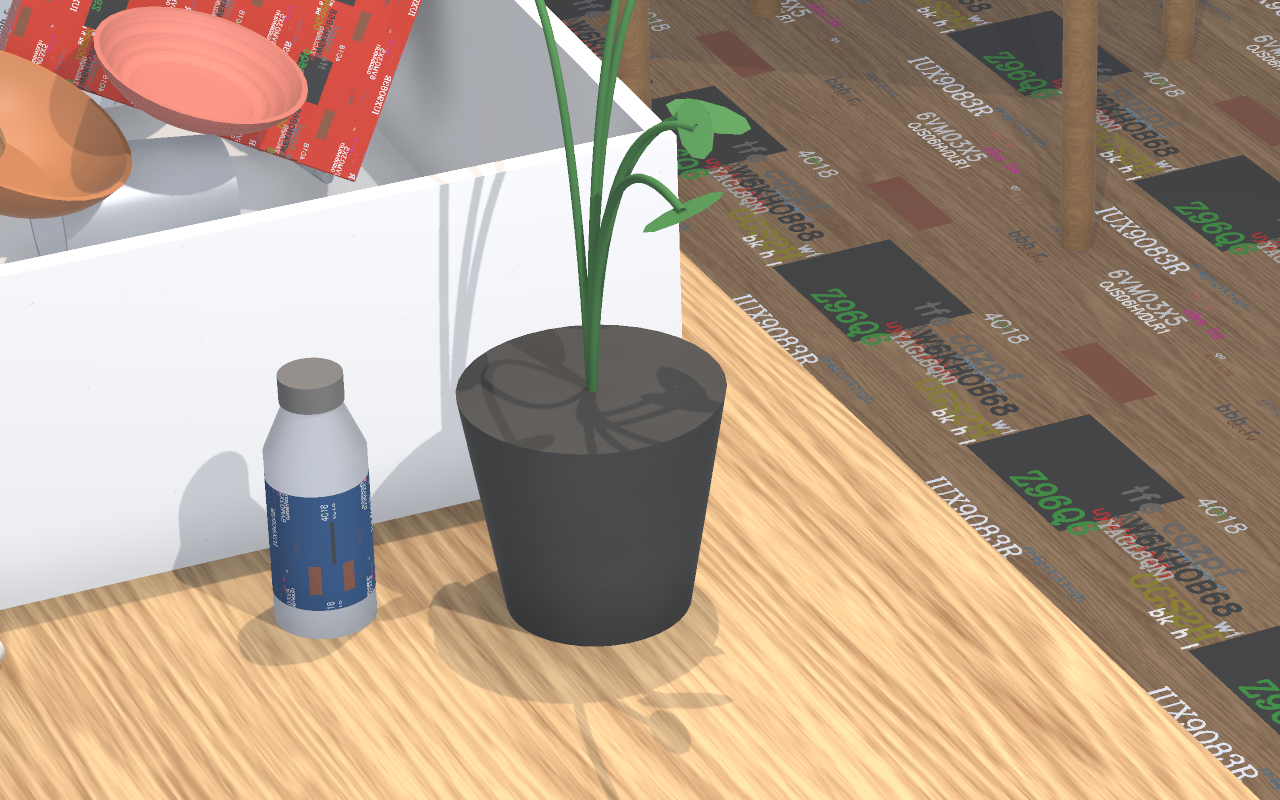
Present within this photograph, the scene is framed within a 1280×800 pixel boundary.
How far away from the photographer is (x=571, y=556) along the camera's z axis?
2.28 metres

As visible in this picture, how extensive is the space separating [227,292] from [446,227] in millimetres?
108

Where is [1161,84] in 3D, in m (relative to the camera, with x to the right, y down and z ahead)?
(0.456, -0.276, 4.445)

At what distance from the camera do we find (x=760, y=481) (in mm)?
2440

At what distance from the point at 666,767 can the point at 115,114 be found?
2.424 feet

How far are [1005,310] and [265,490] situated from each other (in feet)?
6.03

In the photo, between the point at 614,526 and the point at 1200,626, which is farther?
the point at 1200,626

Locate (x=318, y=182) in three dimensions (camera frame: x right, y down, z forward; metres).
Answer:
(-0.173, -0.117, 2.733)

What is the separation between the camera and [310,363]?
2.29m

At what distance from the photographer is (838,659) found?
2.29 m

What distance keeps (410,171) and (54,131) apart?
22.6 centimetres

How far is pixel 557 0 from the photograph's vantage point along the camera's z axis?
4639 millimetres

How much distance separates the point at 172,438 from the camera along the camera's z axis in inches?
92.55

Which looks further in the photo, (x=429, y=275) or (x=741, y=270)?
(x=741, y=270)

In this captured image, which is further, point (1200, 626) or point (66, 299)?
point (1200, 626)

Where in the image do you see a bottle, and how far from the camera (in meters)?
(318,506), 2.290 meters

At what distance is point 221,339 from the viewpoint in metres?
2.34

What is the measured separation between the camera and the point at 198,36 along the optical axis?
261.6 centimetres
